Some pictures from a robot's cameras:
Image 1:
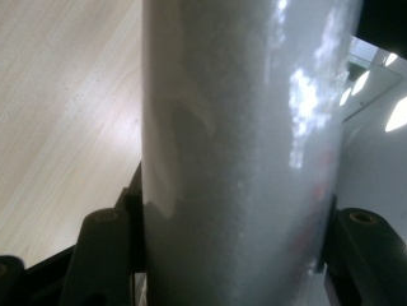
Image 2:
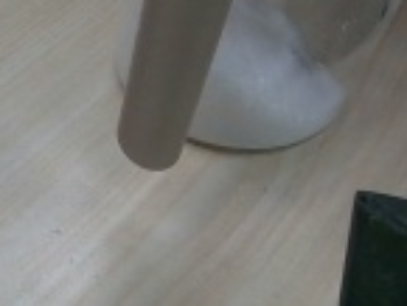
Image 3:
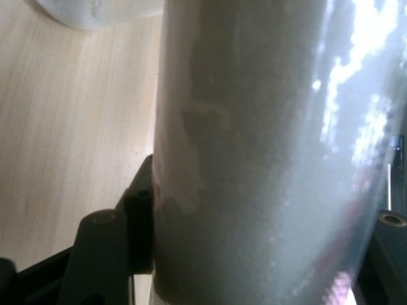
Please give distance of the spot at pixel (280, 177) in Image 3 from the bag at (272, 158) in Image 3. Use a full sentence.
The vector from the spot at pixel (280, 177) in Image 3 to the bag at (272, 158) in Image 3 has a length of 0.4 centimeters.
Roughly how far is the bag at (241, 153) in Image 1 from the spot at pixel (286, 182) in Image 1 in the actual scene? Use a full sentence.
The distance separating the bag at (241, 153) in Image 1 and the spot at pixel (286, 182) in Image 1 is roughly 1.3 centimeters.
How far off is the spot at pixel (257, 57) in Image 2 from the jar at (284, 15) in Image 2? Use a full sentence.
The direct distance between the jar at (284, 15) in Image 2 and the spot at pixel (257, 57) in Image 2 works out to 1.4 centimeters.
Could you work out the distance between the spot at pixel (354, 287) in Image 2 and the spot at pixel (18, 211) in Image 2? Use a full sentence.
The real-world distance between the spot at pixel (354, 287) in Image 2 and the spot at pixel (18, 211) in Image 2 is approximately 10.1 centimeters.
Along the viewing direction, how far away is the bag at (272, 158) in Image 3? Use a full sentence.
The estimated depth of the bag at (272, 158) in Image 3 from the camera is 5.3 centimeters.
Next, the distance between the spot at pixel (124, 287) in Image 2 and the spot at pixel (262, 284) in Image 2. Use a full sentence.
Taking depth into account, the spot at pixel (124, 287) in Image 2 and the spot at pixel (262, 284) in Image 2 are 3.8 centimeters apart.
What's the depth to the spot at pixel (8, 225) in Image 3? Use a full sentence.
In camera coordinates, the spot at pixel (8, 225) in Image 3 has a depth of 14.0 centimeters.
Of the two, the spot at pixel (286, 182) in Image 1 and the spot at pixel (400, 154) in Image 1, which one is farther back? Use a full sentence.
Between the spot at pixel (286, 182) in Image 1 and the spot at pixel (400, 154) in Image 1, the more distant from the lens is the spot at pixel (400, 154) in Image 1.
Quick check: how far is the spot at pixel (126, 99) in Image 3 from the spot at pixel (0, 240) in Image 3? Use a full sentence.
Going straight from the spot at pixel (126, 99) in Image 3 to the spot at pixel (0, 240) in Image 3 covers 12.7 centimeters.
